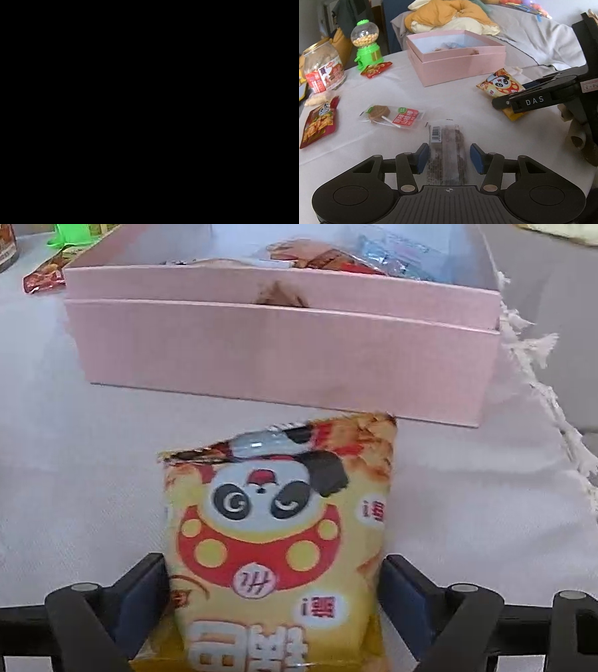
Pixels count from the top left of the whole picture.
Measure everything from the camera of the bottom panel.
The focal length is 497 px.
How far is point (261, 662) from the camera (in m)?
0.107
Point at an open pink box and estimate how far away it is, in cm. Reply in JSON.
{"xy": [287, 317], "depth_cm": 19.8}
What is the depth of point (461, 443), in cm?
20.6
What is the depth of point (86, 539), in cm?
17.9
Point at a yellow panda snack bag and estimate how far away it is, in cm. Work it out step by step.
Pixel: (280, 549)
Opposite edges: (164, 556), (383, 561)
Size in pixels = √((383 − 164)² + (561 − 556)²) = 219 px
True size ≈ 5.2 cm
Depth = focal length × true size / size in pixels = 497 × 5.2 / 219 = 11.8 cm
